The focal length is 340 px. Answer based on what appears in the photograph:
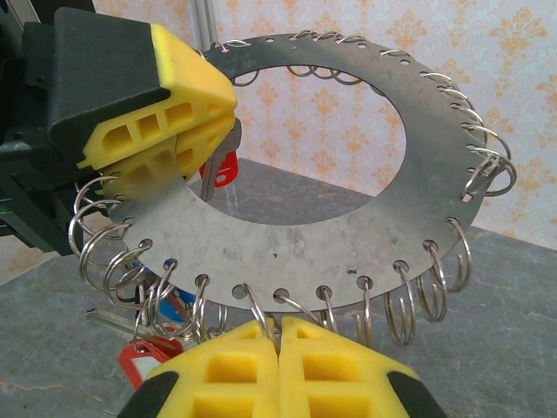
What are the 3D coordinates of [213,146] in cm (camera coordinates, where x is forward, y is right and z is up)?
(14.6, -2.9, 2.6)

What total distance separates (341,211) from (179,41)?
0.519 meters

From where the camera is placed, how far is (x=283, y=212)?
627 mm

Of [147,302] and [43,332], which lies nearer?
[147,302]

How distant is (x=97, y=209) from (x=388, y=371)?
0.105 meters

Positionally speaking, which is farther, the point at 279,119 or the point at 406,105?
the point at 279,119

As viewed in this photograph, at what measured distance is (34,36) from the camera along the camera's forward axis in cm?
12.0

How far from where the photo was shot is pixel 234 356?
7.1cm

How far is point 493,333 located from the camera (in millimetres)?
388

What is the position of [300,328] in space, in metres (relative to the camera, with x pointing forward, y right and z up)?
(0.083, 0.005, -0.030)

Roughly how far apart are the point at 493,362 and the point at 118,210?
40.7cm

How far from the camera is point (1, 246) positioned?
1.829 ft

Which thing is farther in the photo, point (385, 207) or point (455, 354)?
point (455, 354)

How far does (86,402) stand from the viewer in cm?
34.8

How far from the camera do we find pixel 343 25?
567 millimetres

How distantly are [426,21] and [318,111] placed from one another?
0.240 metres

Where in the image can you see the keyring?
(348, 253)

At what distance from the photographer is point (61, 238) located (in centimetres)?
13.4
